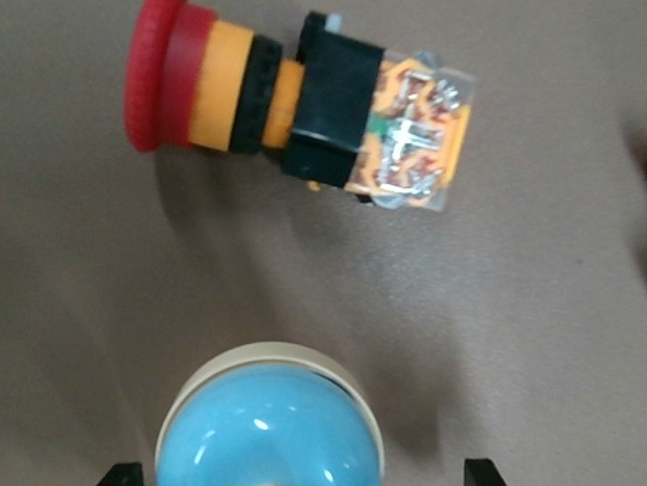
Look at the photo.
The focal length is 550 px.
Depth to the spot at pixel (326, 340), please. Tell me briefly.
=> The camera is separated from the spot at pixel (326, 340) by 15.8 cm.
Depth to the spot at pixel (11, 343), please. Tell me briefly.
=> The camera is separated from the spot at pixel (11, 343) by 15.2 cm.
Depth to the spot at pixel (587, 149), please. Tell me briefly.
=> The camera is separated from the spot at pixel (587, 149) by 15.7 cm.
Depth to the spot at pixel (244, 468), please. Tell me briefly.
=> The camera is separated from the spot at pixel (244, 468) by 12.2 cm.
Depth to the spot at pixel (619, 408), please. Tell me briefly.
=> The camera is separated from the spot at pixel (619, 408) by 16.4 cm.
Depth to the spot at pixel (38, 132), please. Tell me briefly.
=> The camera is separated from the spot at pixel (38, 132) by 14.8 cm.
